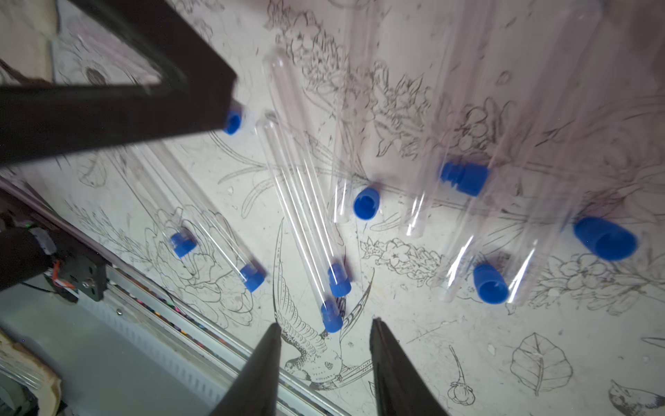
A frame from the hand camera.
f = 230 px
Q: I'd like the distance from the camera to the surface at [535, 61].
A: The camera is 0.111m from the surface at [535, 61].
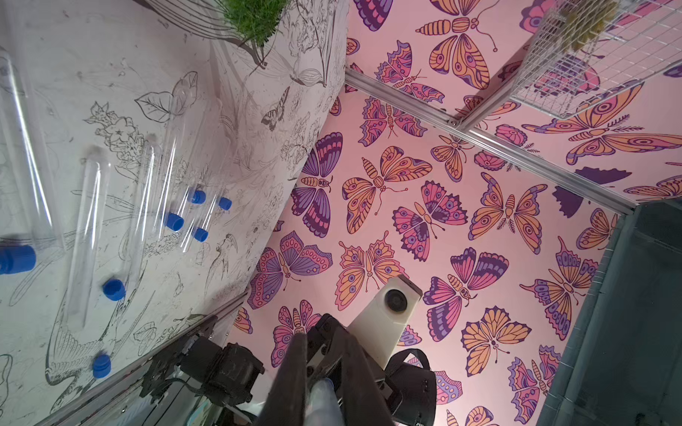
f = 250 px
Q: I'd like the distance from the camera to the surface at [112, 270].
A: The camera is 0.232m from the surface at [112, 270].
